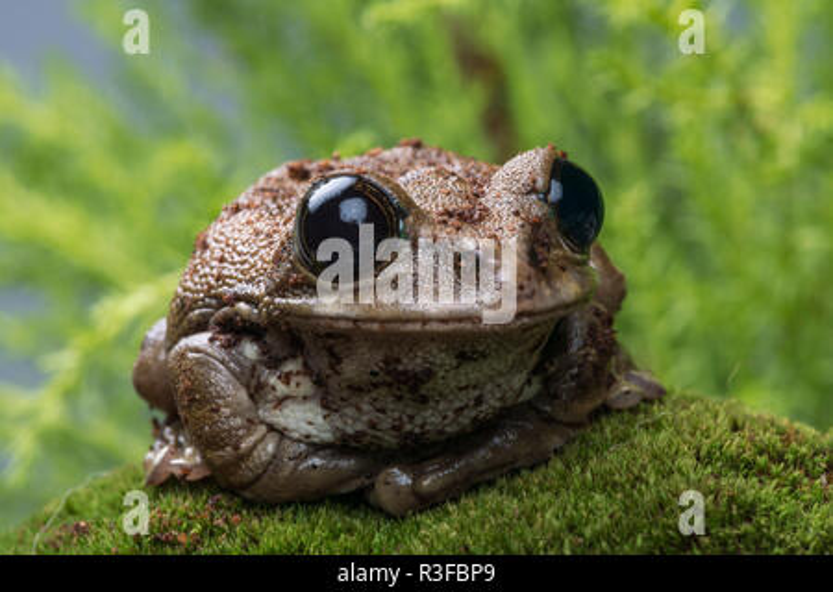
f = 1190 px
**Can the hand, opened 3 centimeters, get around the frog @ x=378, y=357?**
no

